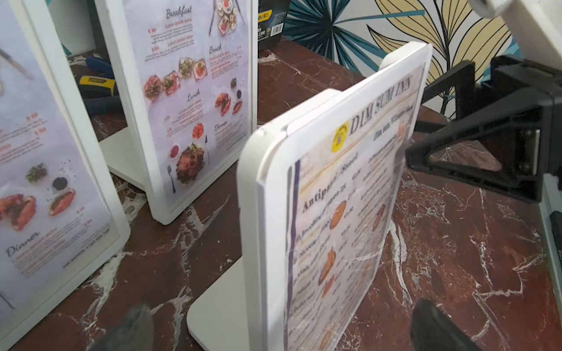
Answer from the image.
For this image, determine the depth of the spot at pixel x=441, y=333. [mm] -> 82 mm
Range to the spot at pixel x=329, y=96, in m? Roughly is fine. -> 0.11 m
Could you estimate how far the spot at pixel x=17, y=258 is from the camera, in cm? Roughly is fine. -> 20 cm
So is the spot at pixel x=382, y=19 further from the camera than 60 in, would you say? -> no
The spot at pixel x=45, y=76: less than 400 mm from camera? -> yes
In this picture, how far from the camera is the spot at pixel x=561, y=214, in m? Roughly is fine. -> 0.45 m
